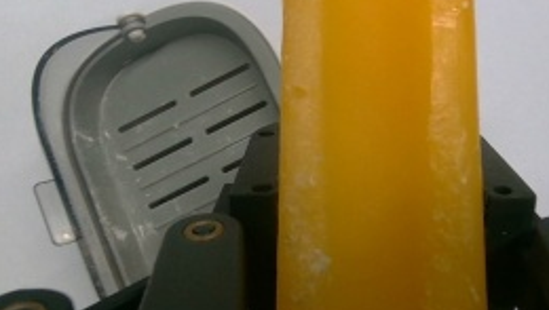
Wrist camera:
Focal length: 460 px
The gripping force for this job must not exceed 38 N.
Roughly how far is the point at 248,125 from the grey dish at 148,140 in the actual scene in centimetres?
Approximately 3.9 cm.
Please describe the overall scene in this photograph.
A yellow-orange bar with a waxy appearance is seen up close between the dark jaws of a gripper. Behind it, a grey dish with slots in its base and a clear part along its edge rests on a pale surface.
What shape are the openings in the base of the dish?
Long, narrow slots
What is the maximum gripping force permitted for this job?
38 N
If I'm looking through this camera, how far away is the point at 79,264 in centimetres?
Approximately 19.4 cm.
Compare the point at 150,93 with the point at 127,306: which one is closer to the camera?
The point at 127,306.
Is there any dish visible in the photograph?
Yes, a dish is visible.
